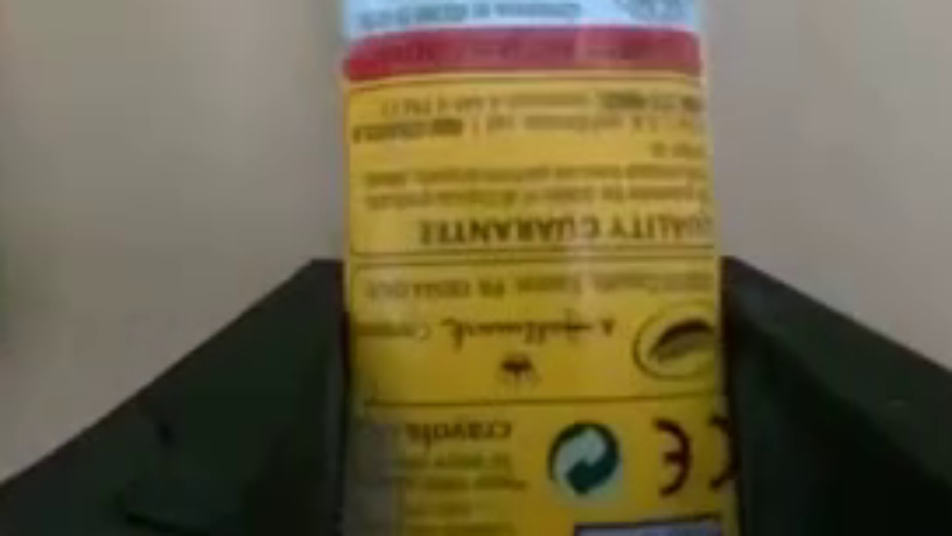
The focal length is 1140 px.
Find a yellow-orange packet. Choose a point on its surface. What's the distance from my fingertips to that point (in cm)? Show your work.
Where the fingertips would meet: pixel (510, 307), depth ~ 10.9 cm
Yellow-orange packet: pixel (509, 71), depth ~ 9.2 cm
Forward = object depth - fingertip depth = 9.2 - 10.9 = -1.7 cm
Right of the fingertips ~ -0.2 cm
Down from the fingertips ~ -2.2 cm
Distance = sqrt(forward**2 + right**2 + down**2) = sqrt((-1.7)**2 + (-0.2)**2 + (-2.2)**2) = 2.8 cm
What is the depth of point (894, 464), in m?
0.069
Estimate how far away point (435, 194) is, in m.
0.091
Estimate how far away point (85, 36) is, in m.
0.114
